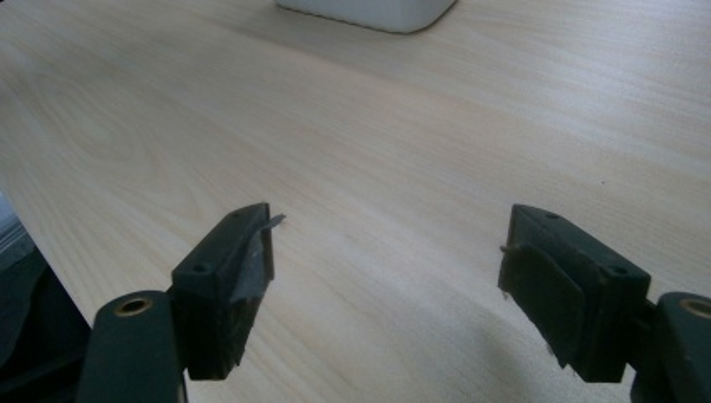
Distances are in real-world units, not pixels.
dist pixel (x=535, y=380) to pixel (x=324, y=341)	2.8in
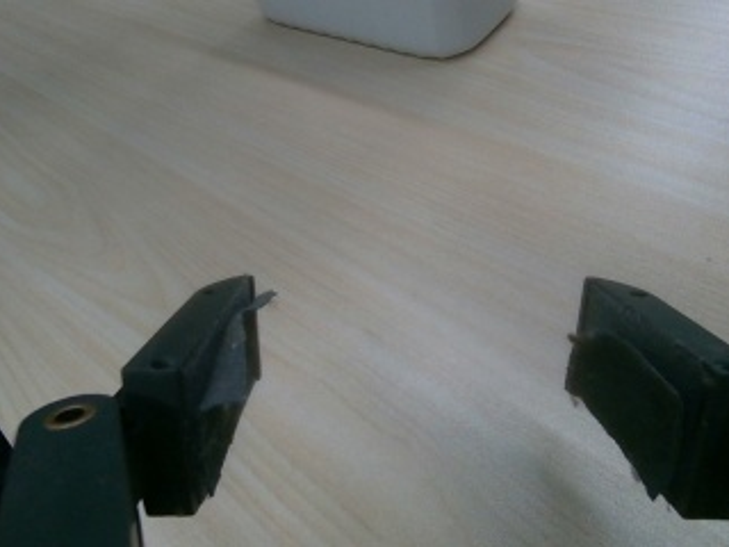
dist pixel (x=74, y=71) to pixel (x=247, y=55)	4.6in
